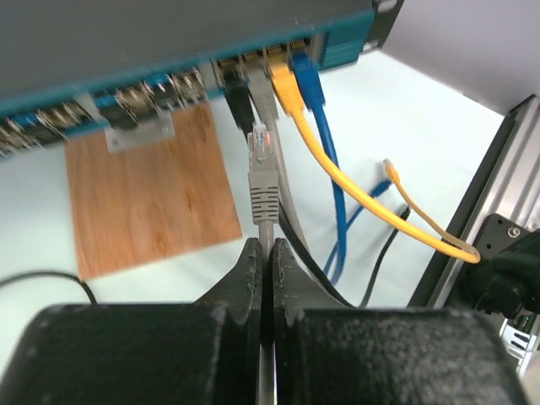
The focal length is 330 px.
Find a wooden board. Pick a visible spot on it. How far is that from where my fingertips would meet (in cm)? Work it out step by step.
Where the fingertips would meet: at (268, 244), depth ≈ 14.9 cm
Wooden board: at (148, 202), depth ≈ 45.7 cm
Forward = object depth - fingertip depth = 45.7 - 14.9 = 30.8 cm
Right of the fingertips ≈ -17.0 cm
Down from the fingertips ≈ -2.1 cm
Distance = √(forward² + right² + down²) = √(30.8² + (-17.0)² + (-2.1)²) = 35.2 cm
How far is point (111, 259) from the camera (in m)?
0.436
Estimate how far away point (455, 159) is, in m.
0.481
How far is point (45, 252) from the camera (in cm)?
44.7
